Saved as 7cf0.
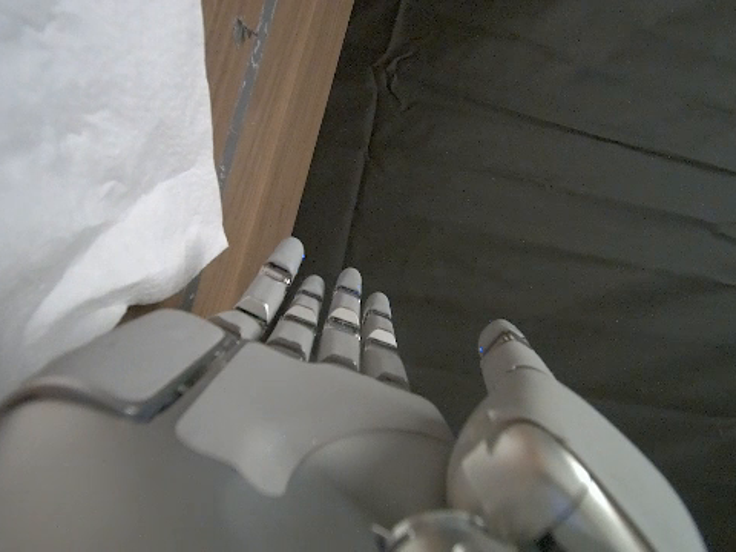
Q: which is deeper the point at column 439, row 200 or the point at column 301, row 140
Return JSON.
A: {"result": "point at column 439, row 200"}
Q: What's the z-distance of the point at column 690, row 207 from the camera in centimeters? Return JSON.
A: {"result_cm": 54.1}
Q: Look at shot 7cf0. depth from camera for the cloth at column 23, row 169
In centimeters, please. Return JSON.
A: {"result_cm": 9.9}
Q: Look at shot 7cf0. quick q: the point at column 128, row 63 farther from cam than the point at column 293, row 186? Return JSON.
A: {"result": false}
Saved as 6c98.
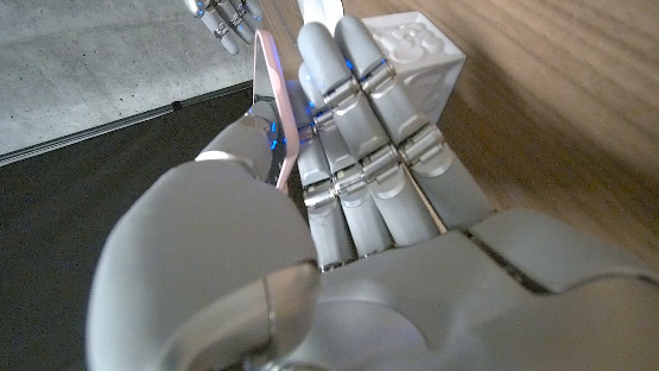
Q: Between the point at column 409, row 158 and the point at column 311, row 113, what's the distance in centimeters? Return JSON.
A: {"result_cm": 4.6}
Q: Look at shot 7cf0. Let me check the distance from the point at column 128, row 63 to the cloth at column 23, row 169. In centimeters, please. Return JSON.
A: {"result_cm": 5.4}
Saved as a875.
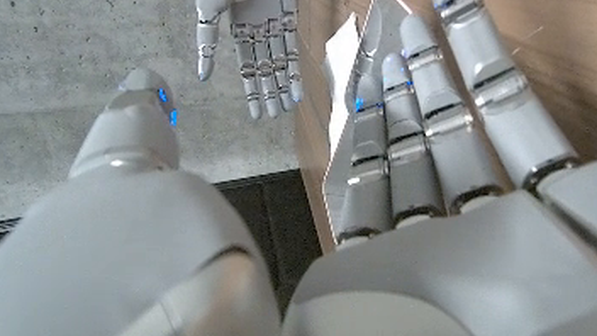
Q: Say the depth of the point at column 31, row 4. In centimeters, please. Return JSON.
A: {"result_cm": 84.3}
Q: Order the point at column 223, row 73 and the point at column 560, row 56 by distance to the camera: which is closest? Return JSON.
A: {"result": "point at column 560, row 56"}
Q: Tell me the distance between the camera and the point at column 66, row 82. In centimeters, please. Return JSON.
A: {"result_cm": 93.1}
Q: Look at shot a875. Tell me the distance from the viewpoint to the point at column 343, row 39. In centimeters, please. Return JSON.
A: {"result_cm": 45.9}
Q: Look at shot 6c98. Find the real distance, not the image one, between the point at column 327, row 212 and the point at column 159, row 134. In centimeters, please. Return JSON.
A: {"result_cm": 84.2}
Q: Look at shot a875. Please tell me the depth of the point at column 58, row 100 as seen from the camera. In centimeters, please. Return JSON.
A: {"result_cm": 95.0}
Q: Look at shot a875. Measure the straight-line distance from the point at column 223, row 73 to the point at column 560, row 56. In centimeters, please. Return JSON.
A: {"result_cm": 88.9}
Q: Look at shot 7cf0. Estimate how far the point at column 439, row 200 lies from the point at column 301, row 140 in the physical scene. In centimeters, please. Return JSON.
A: {"result_cm": 21.6}
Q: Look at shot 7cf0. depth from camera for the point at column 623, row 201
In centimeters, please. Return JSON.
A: {"result_cm": 53.4}
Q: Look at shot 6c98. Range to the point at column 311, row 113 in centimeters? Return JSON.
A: {"result_cm": 11.5}
